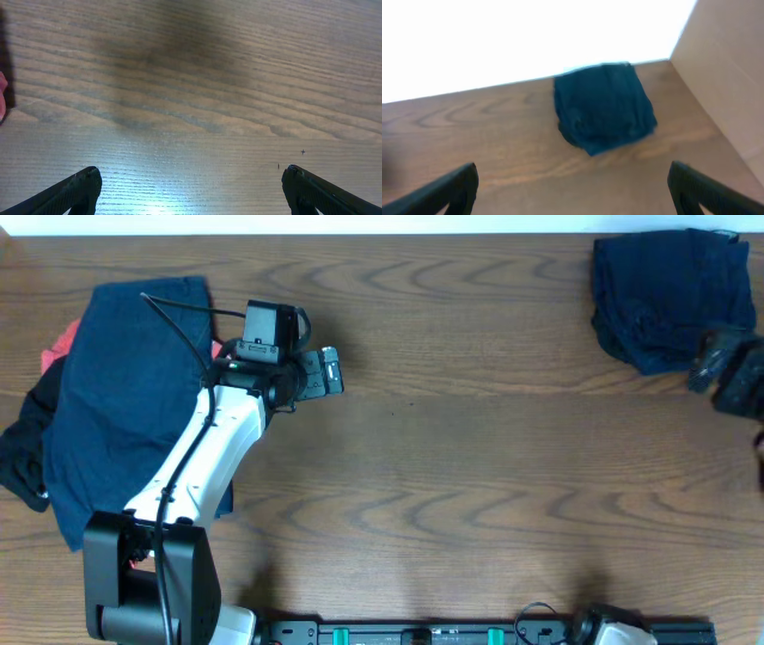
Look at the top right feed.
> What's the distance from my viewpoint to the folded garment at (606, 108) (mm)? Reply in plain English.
The camera is separated from the folded garment at (606, 108) by 541 millimetres.
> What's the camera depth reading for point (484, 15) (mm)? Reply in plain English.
Point (484, 15) lies at roughly 481 millimetres from the camera.
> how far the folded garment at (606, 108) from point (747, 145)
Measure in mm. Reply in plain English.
Between the folded garment at (606, 108) and point (747, 145), the distance is 375 millimetres.
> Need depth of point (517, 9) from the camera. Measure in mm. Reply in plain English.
The z-distance from the camera to point (517, 9) is 487 millimetres.
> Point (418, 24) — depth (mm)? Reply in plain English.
Along the camera's viewing axis, point (418, 24) is 463 millimetres out.
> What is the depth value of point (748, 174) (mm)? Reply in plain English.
The distance between the camera and point (748, 174) comes out to 493 millimetres.
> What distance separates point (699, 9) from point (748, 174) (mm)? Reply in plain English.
The estimated distance from point (748, 174) to point (699, 9) is 471 millimetres.
